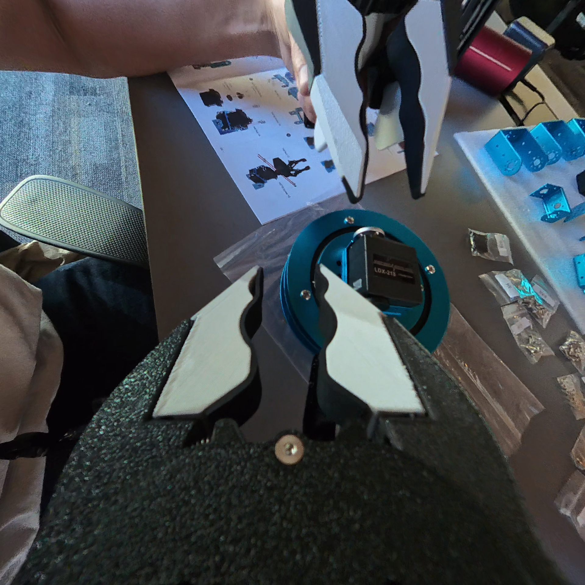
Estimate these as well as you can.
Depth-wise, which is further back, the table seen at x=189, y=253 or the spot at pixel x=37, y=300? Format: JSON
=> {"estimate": "spot at pixel x=37, y=300"}
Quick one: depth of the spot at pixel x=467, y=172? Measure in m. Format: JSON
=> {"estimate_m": 0.348}
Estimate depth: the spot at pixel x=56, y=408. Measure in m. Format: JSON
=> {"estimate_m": 0.276}
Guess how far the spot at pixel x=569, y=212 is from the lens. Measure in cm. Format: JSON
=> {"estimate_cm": 31.7}
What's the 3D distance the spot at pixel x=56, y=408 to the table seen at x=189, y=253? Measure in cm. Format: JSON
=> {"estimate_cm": 24.1}
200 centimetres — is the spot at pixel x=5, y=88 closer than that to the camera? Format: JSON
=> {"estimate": true}
